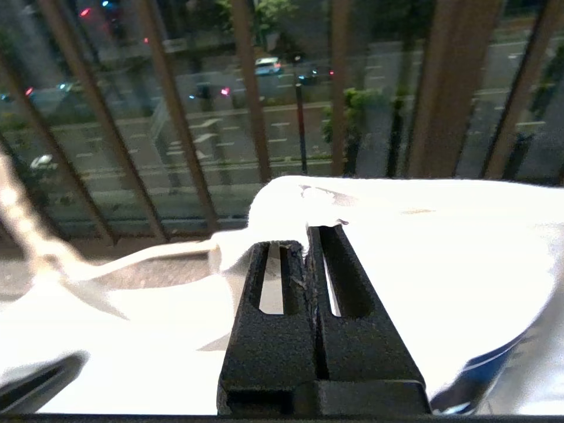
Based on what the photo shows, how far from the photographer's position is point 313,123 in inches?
25.59

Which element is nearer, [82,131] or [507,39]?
[507,39]

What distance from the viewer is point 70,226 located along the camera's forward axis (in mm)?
895

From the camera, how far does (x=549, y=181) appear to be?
26.82 inches

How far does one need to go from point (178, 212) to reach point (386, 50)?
0.537m

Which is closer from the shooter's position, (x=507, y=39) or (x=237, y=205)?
(x=507, y=39)

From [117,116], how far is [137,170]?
0.410 feet

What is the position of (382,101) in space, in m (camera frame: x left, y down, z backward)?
(-0.161, -0.175, -0.615)

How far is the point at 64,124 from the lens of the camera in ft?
2.315

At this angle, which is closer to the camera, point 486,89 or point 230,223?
point 486,89

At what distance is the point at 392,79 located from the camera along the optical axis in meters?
0.588

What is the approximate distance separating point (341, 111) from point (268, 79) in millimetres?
131

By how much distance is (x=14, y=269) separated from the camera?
32.70 inches

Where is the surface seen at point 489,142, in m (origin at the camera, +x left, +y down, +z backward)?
(-0.342, -0.114, -0.640)

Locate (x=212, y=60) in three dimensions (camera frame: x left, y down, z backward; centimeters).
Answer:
(10.9, -23.7, -59.1)

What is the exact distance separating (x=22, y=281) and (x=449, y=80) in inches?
36.07

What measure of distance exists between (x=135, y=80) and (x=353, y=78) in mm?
358

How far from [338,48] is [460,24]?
0.525 ft

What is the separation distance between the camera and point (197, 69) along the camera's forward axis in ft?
1.984

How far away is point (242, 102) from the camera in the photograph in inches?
25.11

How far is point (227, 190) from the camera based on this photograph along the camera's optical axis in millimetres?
779
